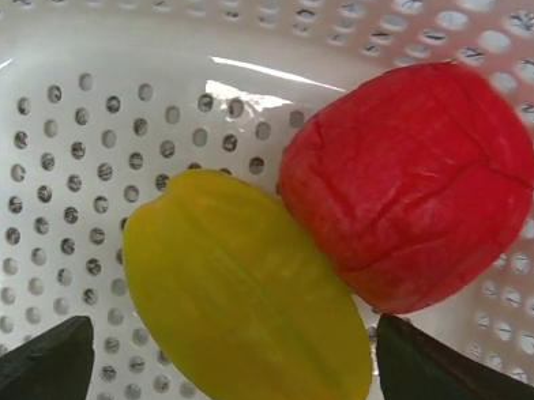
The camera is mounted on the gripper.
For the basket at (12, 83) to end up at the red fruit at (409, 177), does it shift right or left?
right
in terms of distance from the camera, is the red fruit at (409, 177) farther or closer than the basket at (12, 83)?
closer
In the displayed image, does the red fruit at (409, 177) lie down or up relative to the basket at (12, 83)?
down
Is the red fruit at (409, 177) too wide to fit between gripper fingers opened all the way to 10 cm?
no
